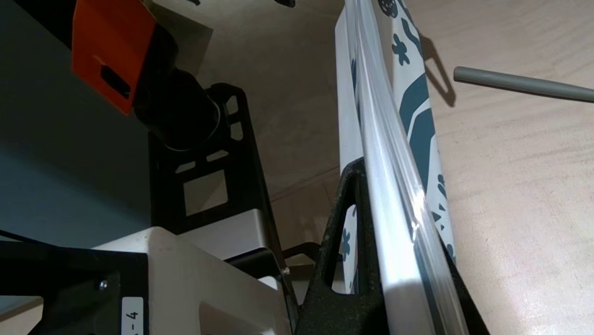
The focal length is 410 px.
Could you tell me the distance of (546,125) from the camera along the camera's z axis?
27.5cm

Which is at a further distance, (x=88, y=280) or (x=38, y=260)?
(x=88, y=280)

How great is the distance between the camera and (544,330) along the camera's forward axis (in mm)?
218

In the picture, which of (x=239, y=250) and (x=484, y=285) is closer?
(x=484, y=285)

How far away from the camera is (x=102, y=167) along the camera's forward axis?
1075mm

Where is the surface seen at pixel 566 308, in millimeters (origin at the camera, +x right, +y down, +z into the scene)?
(158, 82, 219)

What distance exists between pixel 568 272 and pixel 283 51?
1.440 m

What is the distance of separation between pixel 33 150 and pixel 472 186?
3.085ft

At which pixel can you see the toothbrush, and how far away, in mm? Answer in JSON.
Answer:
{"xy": [588, 95], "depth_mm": 268}

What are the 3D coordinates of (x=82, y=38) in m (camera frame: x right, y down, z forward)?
(-0.203, -0.122, 0.414)

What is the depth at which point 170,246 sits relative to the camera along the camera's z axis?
0.851ft

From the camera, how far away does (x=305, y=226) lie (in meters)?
1.174

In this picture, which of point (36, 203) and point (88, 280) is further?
point (36, 203)

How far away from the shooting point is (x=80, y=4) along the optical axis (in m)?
0.397

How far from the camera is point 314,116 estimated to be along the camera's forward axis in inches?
53.28

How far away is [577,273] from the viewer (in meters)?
0.225

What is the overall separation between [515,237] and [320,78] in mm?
1225

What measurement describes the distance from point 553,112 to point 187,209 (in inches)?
17.07
